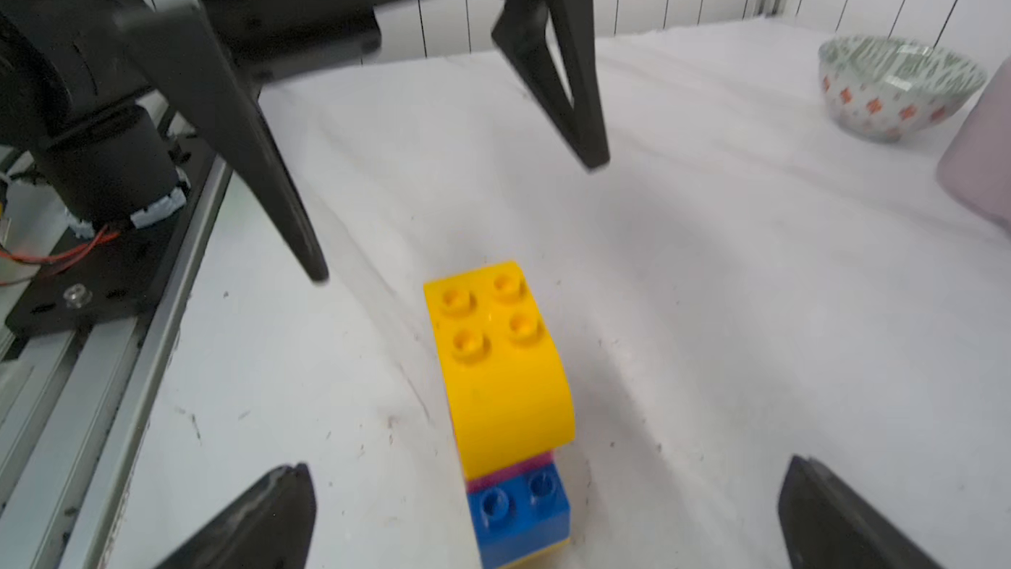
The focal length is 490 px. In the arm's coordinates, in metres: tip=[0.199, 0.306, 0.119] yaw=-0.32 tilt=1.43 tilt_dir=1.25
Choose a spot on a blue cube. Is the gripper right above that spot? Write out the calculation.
Blue cube: at (520, 520)
Spot straight below the gripper: below the image
Gap right in the image ~ -0.006 m
Gap up in the image ~ 0.028 m
Image right, in the arm's axes = (cos(yaw), sin(yaw)) = (cos(-0.32), sin(-0.32)) = (0.949, -0.315)
Image up, in the arm's axes = (-sin(yaw), cos(yaw)) = (0.315, 0.949)
Move = gap right * image right + gap up * image up = -0.006 * (0.949, -0.315) + 0.028 * (0.315, 0.949) = (0.003, 0.028) m
New position = tip + move = (0.199, 0.306) + (0.003, 0.028) = (0.202, 0.334) m
Length of the move = sqrt(0.003**2 + 0.028**2) = 0.028 m
Lined up (within 0.02 m)? 0.028 >= 0.02, so no
